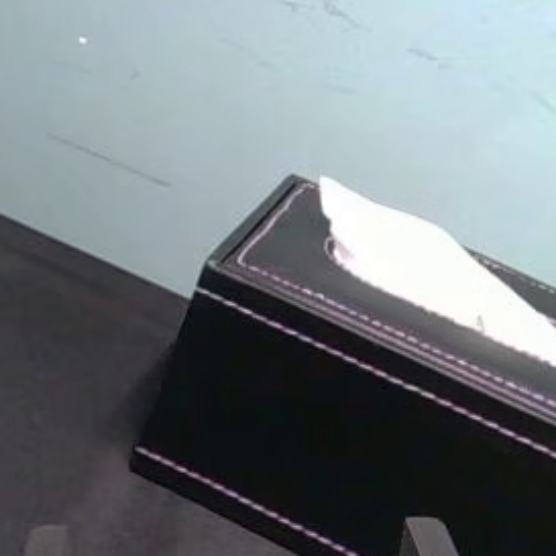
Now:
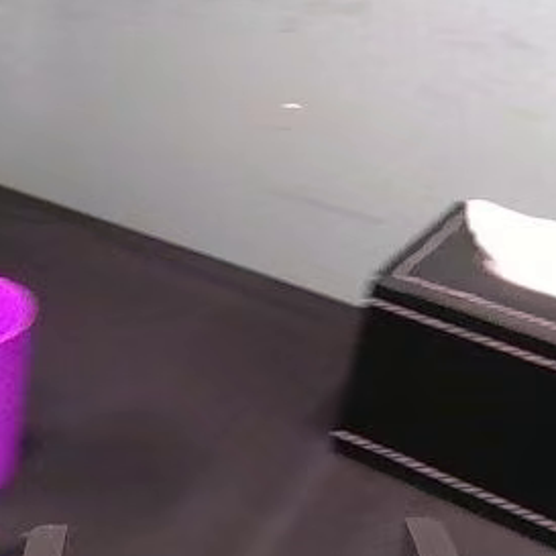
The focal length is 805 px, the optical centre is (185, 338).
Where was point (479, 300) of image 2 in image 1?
[327, 300]
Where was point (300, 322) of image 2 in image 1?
[88, 299]
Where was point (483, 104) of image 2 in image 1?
[293, 71]
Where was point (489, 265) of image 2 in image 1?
[340, 260]
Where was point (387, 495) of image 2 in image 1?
[196, 532]
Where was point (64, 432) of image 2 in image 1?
out of view
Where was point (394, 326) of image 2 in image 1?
[224, 323]
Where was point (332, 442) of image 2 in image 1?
[132, 462]
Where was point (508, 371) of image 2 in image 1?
[360, 393]
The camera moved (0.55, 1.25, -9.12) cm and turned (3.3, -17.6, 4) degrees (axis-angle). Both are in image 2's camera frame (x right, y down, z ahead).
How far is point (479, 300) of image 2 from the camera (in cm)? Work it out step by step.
Match in image 1: (327, 300)
Lens distortion: small
Without the rotation = (327, 300) rotated by (-3.3, 17.6, -4) degrees = (603, 325)
Disparity in x = 603 - 479 = 124 px
Pixels from centre = 603 - 185 = 418 px
Depth = (focal length × move right - pixels from centre × move ahead) / disparity = (805 × 0.55 - 418 × (-9.12)) / 124 = (442.75 - (-3812.16)) / 124 = 4254.91 / 124 = 34.3 cm
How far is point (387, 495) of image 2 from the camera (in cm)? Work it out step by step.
Match in image 1: (196, 532)
Lens distortion: small
Without the rotation = (196, 532) rotated by (-3.3, 17.6, -4) degrees = (471, 584)
Disparity in y = 584 - 495 = 89 px
Pixels from centre = 584 - 338 = 246 px
Depth = (focal length × move down - pixels from centre × move ahead) / disparity = (805 × 1.25 - 246 × (-9.12)) / 89 = (1006.25 - (-2243.52)) / 89 = 3249.77 / 89 = 36.5 cm
